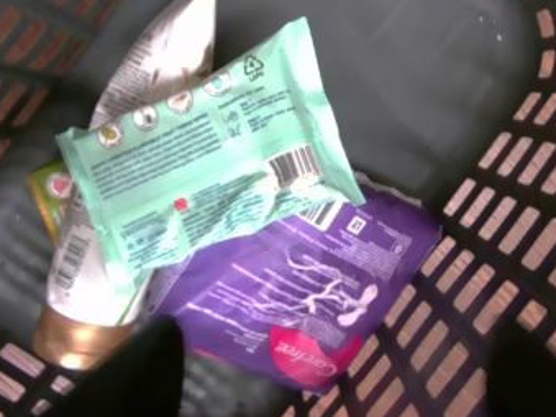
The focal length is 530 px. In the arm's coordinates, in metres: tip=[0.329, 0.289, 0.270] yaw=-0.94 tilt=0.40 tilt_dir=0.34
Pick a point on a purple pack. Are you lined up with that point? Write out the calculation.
Purple pack: pixel (279, 297)
Where the gripper would land: (286, 206)
Gap right in the image: about -0.002 m
Gap up in the image: about -0.054 m
Image right, in the arm's axes = (cos(yaw), sin(yaw)) = (cos(-0.94), sin(-0.94)) = (0.590, -0.808)
Image up, in the arm's axes = (-sin(yaw), cos(yaw)) = (0.808, 0.590)
Move = gap right * image right + gap up * image up = -0.002 * (0.590, -0.808) + (-0.054) * (0.808, 0.590) = (-0.045, -0.030) m
Target = tip + move = (0.329, 0.289) + (-0.045, -0.030) = (0.284, 0.259) m
Length of the move = sqrt((-0.045)^2 + (-0.030)^2) = 0.054 m
Lined up (within 0.02 m)? 0.054 >= 0.02, so no
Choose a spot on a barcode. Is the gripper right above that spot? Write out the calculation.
Barcode: pixel (294, 163)
Where the gripper would land: (286, 206)
Gap right in the image: about 0.003 m
Gap up in the image: about 0.020 m
Image right, in the arm's axes = (cos(yaw), sin(yaw)) = (cos(-0.94), sin(-0.94)) = (0.590, -0.808)
Image up, in the arm's axes = (-sin(yaw), cos(yaw)) = (0.808, 0.590)
Move = gap right * image right + gap up * image up = 0.003 * (0.590, -0.808) + 0.020 * (0.808, 0.590) = (0.018, 0.009) m
Target = tip + move = (0.329, 0.289) + (0.018, 0.009) = (0.347, 0.298) m
Length of the move = sqrt(0.018^2 + 0.009^2) = 0.02012 m
Lined up (within 0.02 m)? 0.02012 >= 0.02, so no
